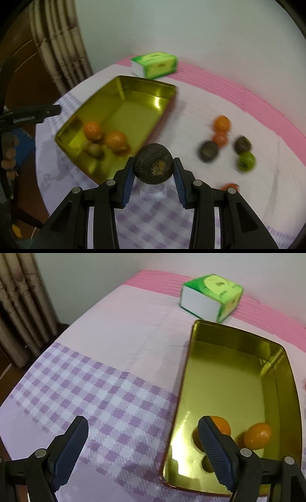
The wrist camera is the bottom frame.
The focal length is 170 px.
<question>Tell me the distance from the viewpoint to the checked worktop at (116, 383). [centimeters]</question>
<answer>23.9 cm</answer>
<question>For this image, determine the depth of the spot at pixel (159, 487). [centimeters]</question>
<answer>16.6 cm</answer>
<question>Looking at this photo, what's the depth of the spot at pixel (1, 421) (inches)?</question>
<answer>7.6 in</answer>
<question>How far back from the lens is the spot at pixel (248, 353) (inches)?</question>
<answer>10.8 in</answer>
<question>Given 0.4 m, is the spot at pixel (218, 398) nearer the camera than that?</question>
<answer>Yes</answer>
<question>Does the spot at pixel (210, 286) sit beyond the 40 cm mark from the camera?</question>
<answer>No</answer>
